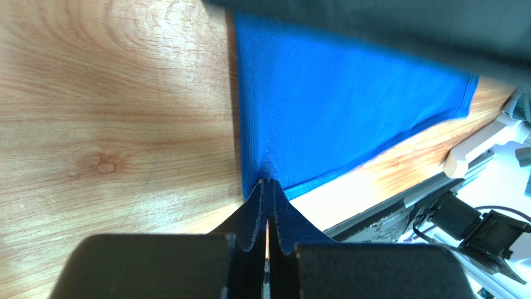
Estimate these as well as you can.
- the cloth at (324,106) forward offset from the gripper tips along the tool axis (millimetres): 33
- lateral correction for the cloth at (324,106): right
